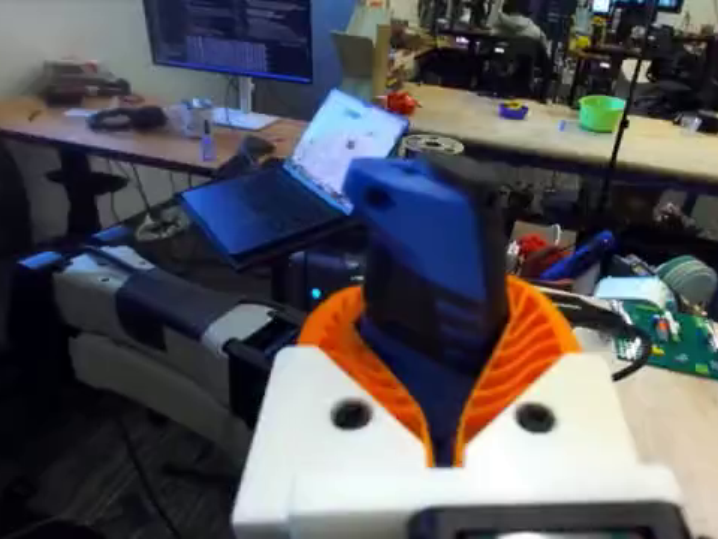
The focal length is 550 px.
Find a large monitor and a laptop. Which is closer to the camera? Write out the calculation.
Large monitor: pixel (243, 38), depth ≈ 179.5 cm
Laptop: pixel (262, 211), depth ≈ 105.2 cm
Compare the depths: 105.2 < 179.5
Closer to the camera: laptop
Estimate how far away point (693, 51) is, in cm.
643.8
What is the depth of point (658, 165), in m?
2.11
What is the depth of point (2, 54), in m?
1.91
